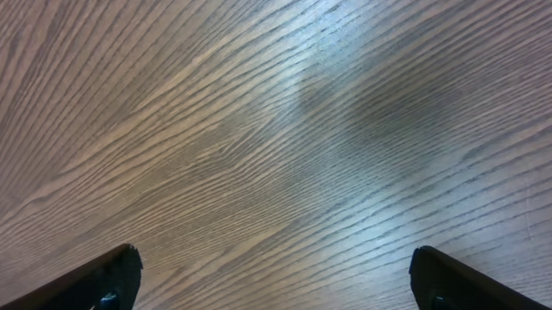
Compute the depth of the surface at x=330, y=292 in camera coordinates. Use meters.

0.284 meters.

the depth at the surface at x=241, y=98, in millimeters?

It's roughly 234 millimeters from the lens.

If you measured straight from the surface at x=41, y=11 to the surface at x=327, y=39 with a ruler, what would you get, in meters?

About 0.254 meters apart.

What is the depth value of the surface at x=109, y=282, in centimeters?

I'd estimate 7.7 centimeters.

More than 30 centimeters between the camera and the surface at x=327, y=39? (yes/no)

No

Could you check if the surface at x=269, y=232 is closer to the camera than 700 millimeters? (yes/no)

Yes

